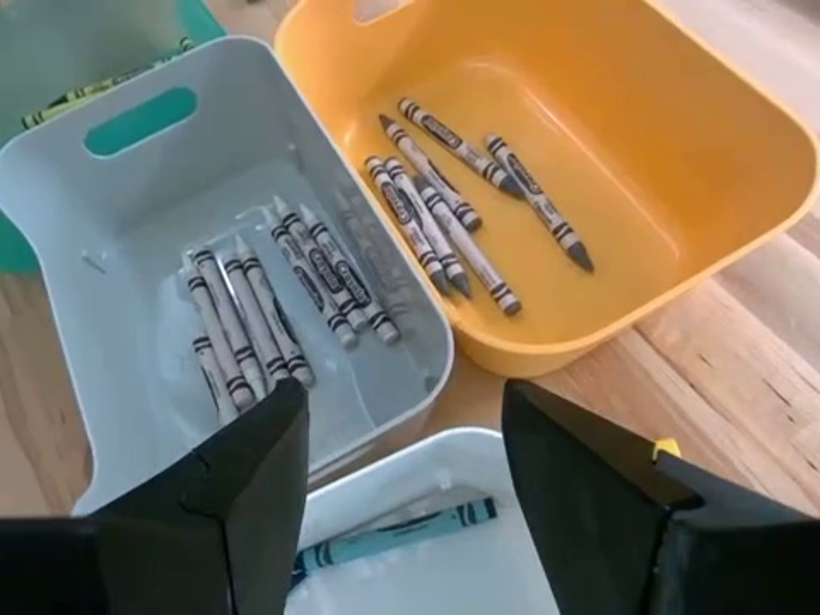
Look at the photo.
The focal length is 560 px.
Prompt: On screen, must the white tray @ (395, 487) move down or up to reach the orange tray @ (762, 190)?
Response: up

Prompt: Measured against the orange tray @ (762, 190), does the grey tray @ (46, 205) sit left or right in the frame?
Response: left

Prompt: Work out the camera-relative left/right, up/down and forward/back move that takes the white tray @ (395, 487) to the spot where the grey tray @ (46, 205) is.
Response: 0.162 m left, then 0.113 m up, then 0.061 m forward

